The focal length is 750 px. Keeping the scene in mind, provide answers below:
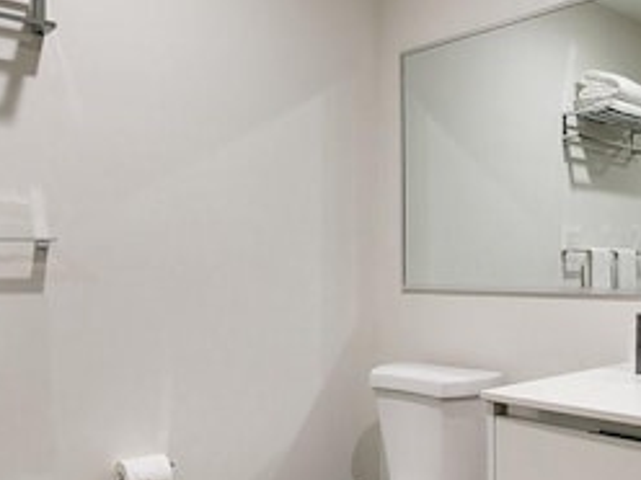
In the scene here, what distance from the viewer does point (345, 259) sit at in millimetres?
2602

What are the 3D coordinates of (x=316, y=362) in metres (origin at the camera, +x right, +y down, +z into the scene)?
(0.01, 0.41, 2.52)

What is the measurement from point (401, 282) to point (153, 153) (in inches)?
35.2

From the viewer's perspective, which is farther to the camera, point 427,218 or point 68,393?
point 427,218

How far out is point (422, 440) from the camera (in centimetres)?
212

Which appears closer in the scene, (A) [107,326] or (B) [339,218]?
(A) [107,326]

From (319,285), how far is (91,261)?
72 centimetres

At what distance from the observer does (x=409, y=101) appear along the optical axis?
8.46 feet

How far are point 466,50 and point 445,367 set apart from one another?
3.33ft

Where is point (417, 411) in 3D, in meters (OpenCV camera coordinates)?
(0.29, 0.50, 2.14)

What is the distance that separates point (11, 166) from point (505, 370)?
4.64 ft

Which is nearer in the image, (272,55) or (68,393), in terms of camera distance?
(68,393)

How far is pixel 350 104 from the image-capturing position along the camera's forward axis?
8.66 feet

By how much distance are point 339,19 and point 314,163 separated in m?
0.52

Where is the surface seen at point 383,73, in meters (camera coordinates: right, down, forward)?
(0.24, -0.59, 2.70)

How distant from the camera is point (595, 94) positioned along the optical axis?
6.44 ft

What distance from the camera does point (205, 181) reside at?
7.56 ft

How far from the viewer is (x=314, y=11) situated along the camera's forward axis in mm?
2558

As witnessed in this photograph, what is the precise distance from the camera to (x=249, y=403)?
2.37m

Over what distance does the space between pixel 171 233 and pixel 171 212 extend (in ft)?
0.19

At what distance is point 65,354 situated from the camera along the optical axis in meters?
2.08
